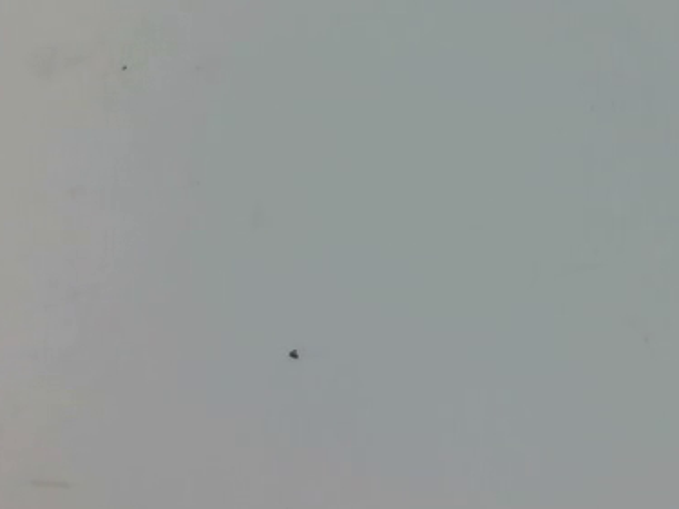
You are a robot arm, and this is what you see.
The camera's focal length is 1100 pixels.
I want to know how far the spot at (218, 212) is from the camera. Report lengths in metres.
0.348m
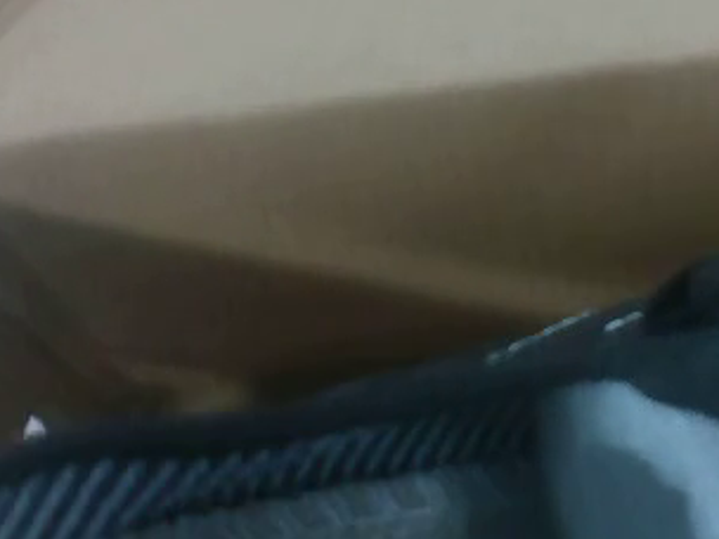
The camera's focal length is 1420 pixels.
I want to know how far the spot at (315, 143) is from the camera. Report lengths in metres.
0.248m
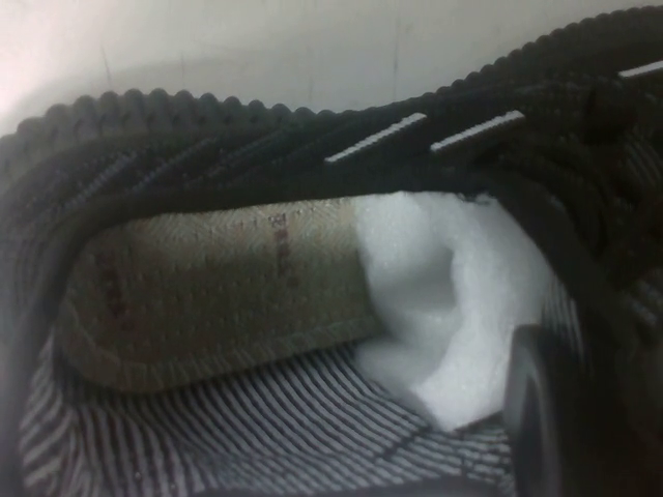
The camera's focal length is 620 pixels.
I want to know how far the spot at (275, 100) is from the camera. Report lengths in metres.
0.174m
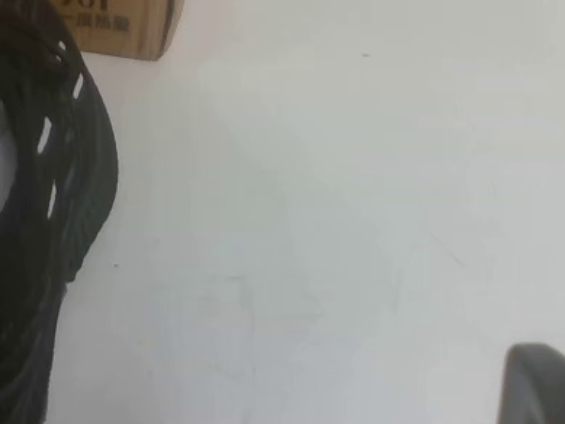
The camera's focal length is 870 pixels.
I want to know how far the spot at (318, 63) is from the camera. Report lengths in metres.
0.392m
